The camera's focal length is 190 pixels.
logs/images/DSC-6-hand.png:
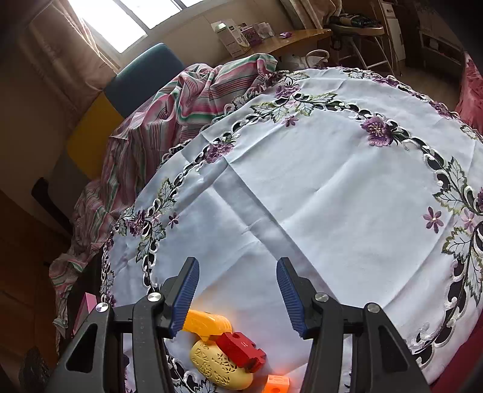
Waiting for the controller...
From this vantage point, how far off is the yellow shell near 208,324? About 16.2cm from the camera.
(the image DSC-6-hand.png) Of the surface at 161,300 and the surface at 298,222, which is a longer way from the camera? The surface at 298,222 is farther.
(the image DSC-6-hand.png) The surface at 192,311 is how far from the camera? It's 18.0cm away.
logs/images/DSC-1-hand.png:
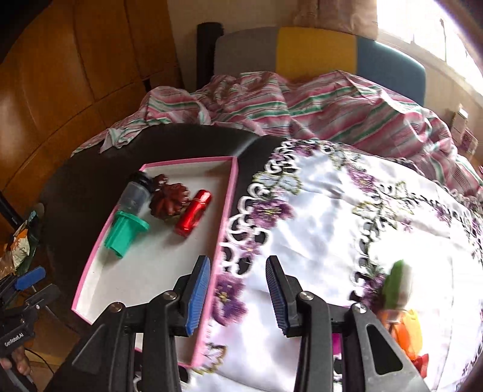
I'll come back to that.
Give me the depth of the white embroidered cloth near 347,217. Looks like 24.4cm.
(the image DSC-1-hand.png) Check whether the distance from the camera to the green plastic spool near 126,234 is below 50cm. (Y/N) Y
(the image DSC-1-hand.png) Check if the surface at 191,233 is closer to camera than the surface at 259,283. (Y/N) N
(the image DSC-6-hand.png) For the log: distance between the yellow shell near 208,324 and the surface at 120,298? approx 24.8cm
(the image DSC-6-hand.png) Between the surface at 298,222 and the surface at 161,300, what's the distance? Close to 16.2cm.
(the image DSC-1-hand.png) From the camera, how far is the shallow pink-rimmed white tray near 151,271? 21.5cm from the camera.
